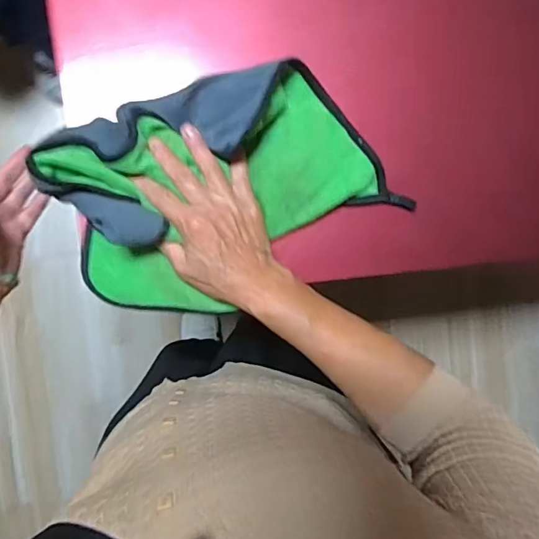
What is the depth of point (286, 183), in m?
0.41
